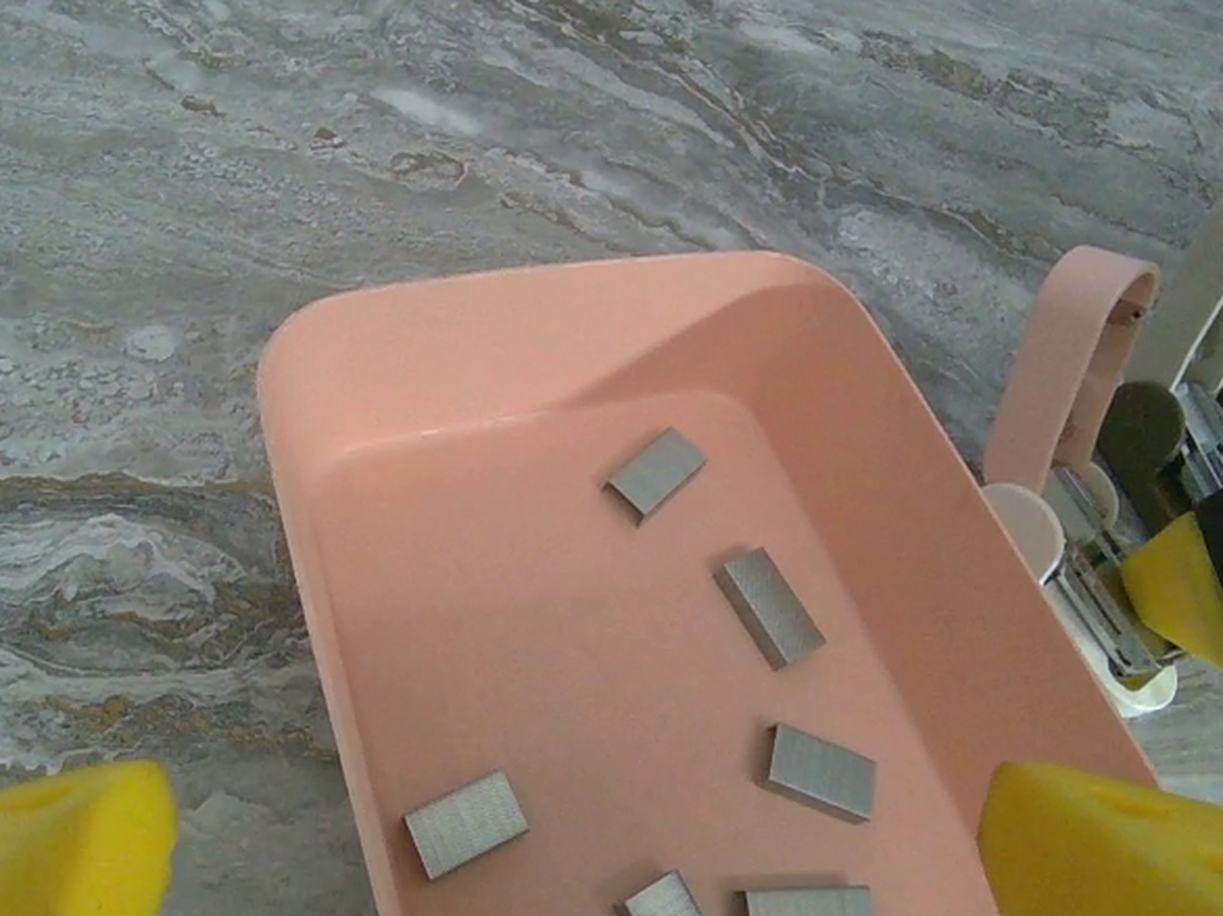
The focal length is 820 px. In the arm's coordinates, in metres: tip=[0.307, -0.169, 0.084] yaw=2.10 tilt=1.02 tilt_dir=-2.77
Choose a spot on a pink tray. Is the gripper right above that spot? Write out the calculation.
Pink tray: at (497, 616)
Where the gripper would land: (484, 882)
Offset right in the image ≈ -0.001 m
Offset up in the image ≈ 0.052 m
Image right, in the arm's axes = (cos(yaw), sin(yaw)) = (cos(2.10), sin(2.10)) = (-0.505, 0.863)
Image up, in the arm's axes = (-sin(yaw), cos(yaw)) = (-0.863, -0.505)
Move = offset right · image right + offset up · image up = -0.001 · (-0.505, 0.863) + 0.052 · (-0.863, -0.505) = (-0.044, -0.027) m
Goal = tip + move = (0.307, -0.169) + (-0.044, -0.027) = (0.263, -0.196) m
Length of the move = √((-0.044)² + (-0.027)²) = 0.052 m
Lined up (within 0.02 m)? 0.052 ≥ 0.02, so no
